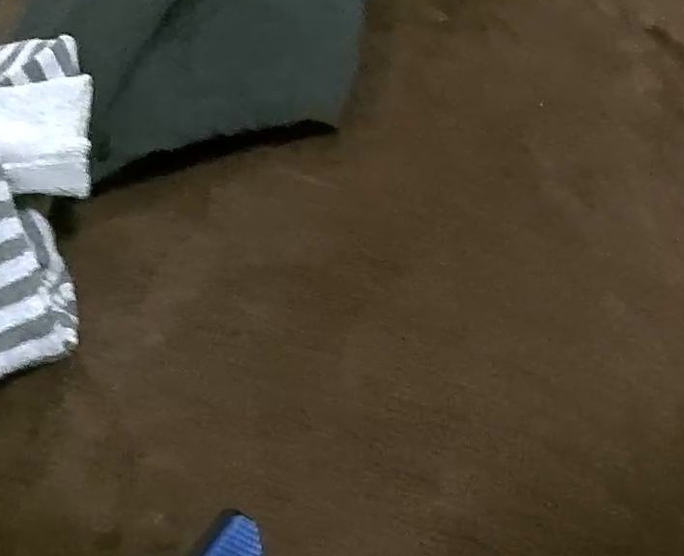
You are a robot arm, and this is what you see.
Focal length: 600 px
(1) Which object, the brown blanket at (488, 291) or the spot at (210, 193), has more distance to the camera? Answer in a sentence.
Solution: The spot at (210, 193) is deeper.
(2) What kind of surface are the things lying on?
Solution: A brown, soft-looking fabric surface
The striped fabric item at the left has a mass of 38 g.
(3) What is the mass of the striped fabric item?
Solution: The striped fabric item has a mass of 38 g.
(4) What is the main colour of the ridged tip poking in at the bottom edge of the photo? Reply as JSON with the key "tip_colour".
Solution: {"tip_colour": "blue"}
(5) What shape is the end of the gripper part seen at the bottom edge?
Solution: It tapers to a blunt, narrow tip.
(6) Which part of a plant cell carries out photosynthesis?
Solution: Photosynthesis takes place in the chloroplasts.
